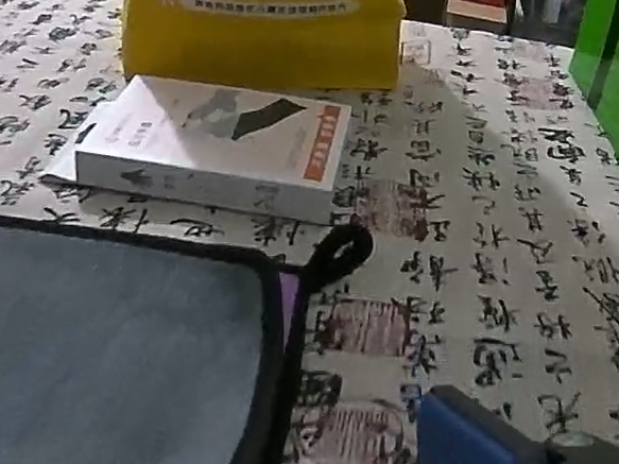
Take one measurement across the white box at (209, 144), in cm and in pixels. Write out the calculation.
True size ≈ 12.9 cm
Opposite edges: (93, 127), (337, 164)
Size in the image = √((337 − 93)² + (164 − 127)²) = 247 px
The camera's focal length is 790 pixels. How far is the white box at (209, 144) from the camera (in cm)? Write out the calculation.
Depth = focal length × true size ÷ size in the image = 790 × 12.9 ÷ 247 = 41.3 cm
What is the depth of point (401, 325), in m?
0.321
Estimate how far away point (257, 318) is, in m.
0.304
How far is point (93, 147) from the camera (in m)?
0.397
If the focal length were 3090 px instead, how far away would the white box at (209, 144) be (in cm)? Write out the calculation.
Depth = focal length × true size ÷ size in the image = 3090 × 12.9 ÷ 247 = 161.4 cm
